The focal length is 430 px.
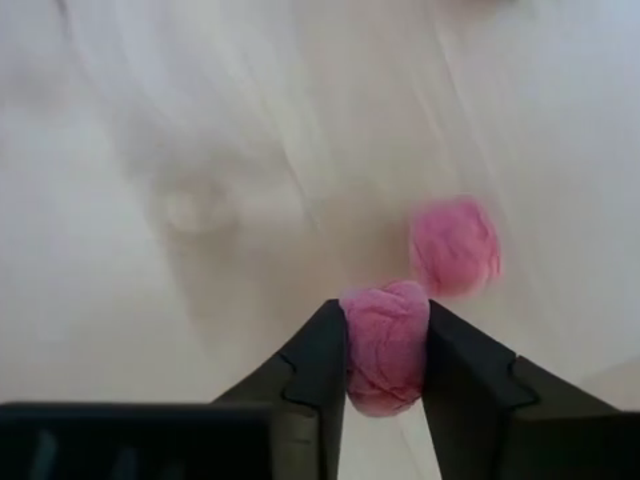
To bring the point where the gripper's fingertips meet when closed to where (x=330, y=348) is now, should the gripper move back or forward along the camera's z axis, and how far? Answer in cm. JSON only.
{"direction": "back", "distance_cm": 3.2}

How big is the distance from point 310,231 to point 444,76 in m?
0.06

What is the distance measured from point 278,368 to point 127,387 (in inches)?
3.37

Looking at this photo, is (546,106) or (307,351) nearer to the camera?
(307,351)

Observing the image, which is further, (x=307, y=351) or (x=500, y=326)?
(x=500, y=326)

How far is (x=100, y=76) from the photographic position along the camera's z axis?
126 millimetres

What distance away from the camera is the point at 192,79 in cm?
12.7

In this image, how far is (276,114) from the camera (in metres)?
0.13

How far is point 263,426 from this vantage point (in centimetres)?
3.6

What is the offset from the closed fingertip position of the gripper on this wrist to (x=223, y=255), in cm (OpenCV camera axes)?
(-4.2, -1.6, 2.2)

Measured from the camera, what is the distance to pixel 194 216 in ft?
0.42

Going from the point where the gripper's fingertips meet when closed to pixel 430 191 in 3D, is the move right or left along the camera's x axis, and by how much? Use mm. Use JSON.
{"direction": "right", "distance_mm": 21}

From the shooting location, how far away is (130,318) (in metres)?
0.13

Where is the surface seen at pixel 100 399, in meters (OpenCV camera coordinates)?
(-0.067, 0.049, 0.131)

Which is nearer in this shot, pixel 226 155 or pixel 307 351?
pixel 307 351

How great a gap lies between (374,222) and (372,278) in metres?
0.02

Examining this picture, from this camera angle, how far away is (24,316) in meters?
0.13

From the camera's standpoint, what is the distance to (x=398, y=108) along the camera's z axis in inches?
5.14

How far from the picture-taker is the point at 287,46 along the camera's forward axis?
12.8 cm

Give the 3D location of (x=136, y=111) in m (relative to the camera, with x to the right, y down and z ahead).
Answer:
(-0.054, -0.038, 0.127)

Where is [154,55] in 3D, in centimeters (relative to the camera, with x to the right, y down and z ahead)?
(-4.8, -5.4, 12.7)

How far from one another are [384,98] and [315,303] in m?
0.07

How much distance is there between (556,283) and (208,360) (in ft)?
0.37

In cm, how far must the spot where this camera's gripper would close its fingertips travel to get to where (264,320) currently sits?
3.8

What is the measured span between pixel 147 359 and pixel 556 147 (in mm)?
143
